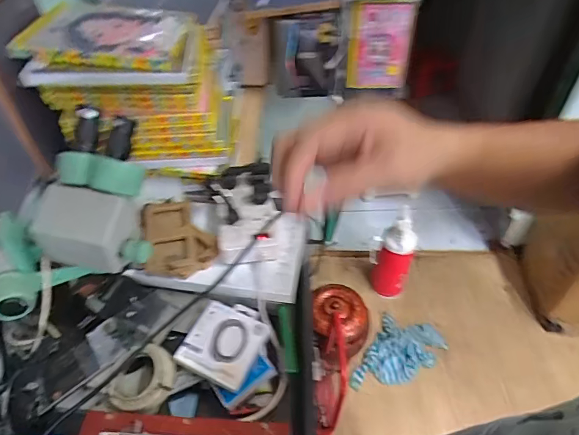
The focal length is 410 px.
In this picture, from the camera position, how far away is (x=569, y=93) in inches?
51.94

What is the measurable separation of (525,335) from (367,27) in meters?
1.226

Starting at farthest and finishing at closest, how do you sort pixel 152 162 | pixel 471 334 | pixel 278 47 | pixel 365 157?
pixel 471 334
pixel 278 47
pixel 152 162
pixel 365 157

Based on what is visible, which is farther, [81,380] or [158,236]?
[158,236]

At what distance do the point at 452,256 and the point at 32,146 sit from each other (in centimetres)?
161.7

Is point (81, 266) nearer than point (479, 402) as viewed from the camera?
Yes

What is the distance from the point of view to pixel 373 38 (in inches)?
43.23

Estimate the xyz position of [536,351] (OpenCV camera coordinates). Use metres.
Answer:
(0.884, 0.479, 1.462)

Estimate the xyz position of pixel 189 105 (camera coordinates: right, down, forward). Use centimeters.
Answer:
(-18.9, -21.1, 76.9)

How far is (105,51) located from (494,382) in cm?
153.1

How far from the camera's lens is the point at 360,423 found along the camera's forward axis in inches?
53.19

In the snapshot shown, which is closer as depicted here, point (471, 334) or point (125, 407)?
point (125, 407)

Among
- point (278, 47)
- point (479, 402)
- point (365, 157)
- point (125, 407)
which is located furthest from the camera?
point (479, 402)

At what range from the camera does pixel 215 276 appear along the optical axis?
2.260ft

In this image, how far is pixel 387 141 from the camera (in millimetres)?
286

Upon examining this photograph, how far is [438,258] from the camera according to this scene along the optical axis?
1.798 m

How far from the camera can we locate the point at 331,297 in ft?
4.616

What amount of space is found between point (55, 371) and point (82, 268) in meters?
0.167

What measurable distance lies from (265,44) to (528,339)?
137.3 cm

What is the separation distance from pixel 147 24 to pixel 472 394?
1479mm

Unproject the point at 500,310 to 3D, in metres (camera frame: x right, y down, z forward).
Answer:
(0.824, 0.361, 1.596)

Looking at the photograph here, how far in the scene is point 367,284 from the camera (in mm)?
1613

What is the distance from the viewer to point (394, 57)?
1149mm
